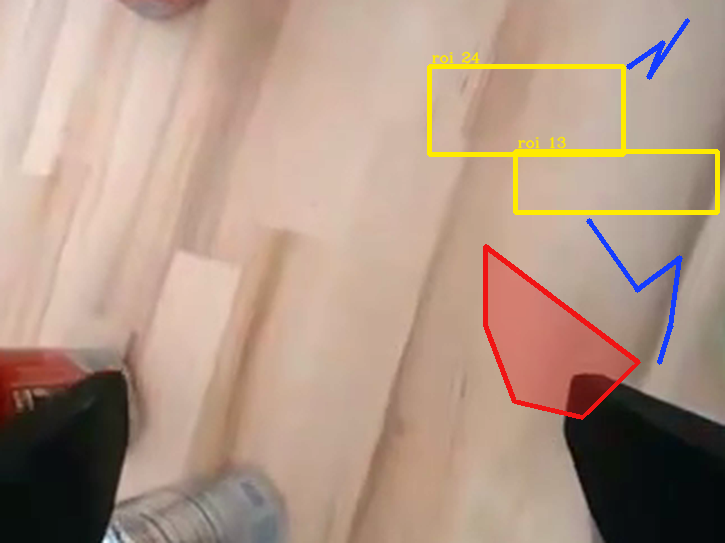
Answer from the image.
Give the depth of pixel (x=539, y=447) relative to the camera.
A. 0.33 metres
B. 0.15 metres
A.
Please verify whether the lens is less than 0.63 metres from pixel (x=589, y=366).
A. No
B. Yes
B.
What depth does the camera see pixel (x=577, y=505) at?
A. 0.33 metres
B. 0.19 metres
A.
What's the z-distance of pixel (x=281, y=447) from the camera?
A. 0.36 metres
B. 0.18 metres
A.
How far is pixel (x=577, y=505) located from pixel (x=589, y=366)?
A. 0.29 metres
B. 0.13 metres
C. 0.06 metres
C.
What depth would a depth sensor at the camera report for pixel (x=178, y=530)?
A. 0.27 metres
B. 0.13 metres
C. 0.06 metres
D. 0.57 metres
A.
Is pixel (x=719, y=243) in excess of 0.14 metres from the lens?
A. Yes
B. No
A.
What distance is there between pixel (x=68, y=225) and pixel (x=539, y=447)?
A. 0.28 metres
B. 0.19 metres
A.
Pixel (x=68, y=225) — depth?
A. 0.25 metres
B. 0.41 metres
B.
